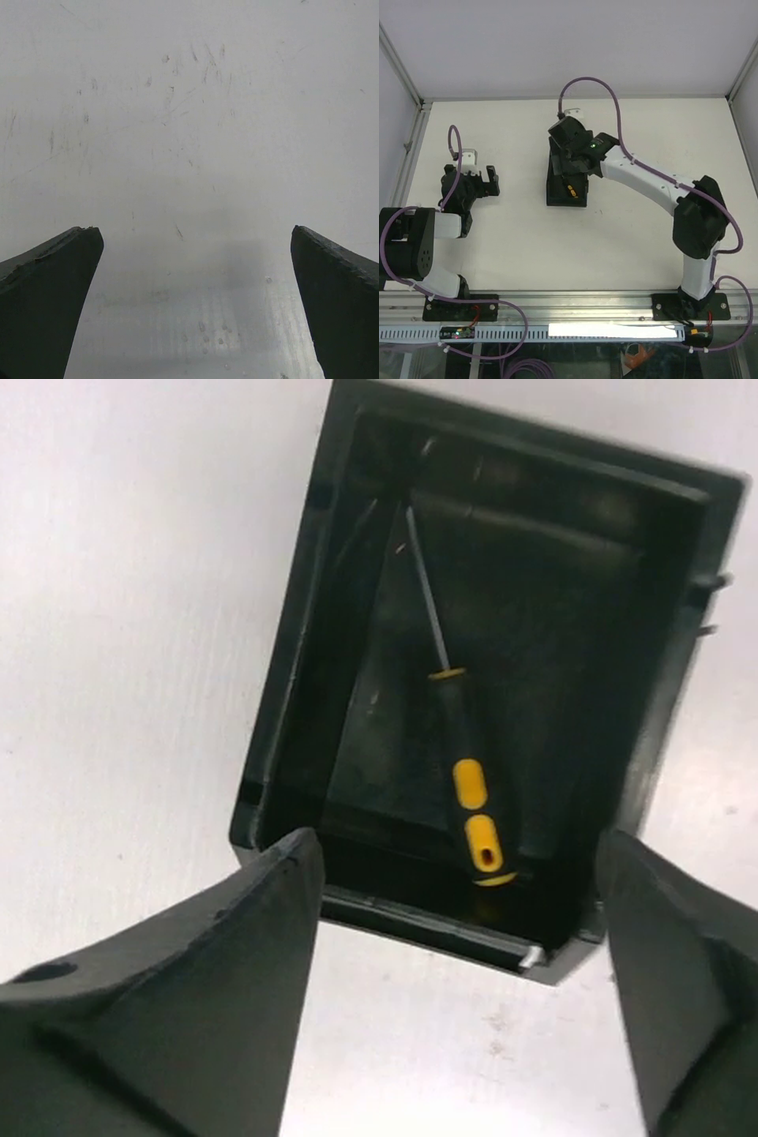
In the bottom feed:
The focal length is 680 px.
<question>How far am I from the screwdriver located at <469, 783>, measured at the fingertips? Reply in plain English.</question>
<answer>Right now, the screwdriver located at <469, 783> is 10.3 cm from the gripper tips.</answer>
